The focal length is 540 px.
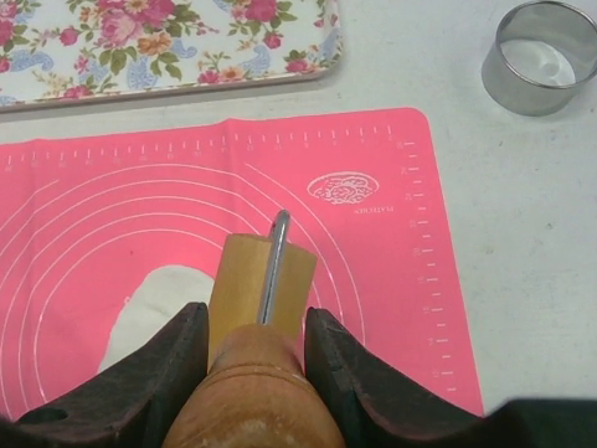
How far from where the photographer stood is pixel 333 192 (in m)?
0.365

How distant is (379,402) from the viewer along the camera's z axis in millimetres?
80

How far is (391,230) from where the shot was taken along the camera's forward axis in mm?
356

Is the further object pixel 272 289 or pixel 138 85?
pixel 138 85

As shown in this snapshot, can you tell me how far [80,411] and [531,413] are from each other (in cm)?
6.0

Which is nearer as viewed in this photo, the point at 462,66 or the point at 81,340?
the point at 81,340

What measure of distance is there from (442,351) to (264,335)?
0.705 feet

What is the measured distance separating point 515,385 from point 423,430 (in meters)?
0.289

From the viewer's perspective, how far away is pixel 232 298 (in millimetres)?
208

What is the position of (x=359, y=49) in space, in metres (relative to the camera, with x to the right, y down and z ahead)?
(0.044, -0.128, 0.407)

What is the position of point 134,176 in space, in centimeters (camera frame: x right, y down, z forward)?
(-11.3, -3.2, 36.8)

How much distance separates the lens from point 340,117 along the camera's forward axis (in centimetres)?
38.6

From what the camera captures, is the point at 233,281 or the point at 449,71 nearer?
the point at 233,281

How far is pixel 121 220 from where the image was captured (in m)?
0.356

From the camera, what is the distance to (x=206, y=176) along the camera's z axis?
36.8 centimetres

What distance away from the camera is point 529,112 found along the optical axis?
1.258 ft

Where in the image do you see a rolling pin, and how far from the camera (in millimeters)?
(253,439), 72 millimeters

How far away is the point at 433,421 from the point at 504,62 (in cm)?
33.8
